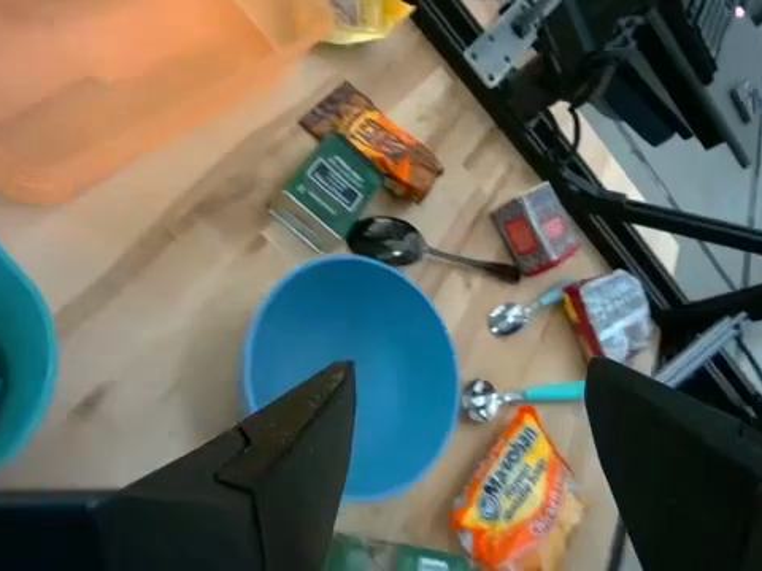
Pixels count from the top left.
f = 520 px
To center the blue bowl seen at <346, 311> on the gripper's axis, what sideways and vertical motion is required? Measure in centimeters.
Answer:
Left: 6.8 centimeters, down: 8.5 centimeters
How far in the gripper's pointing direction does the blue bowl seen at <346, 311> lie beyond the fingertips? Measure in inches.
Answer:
9.6 inches
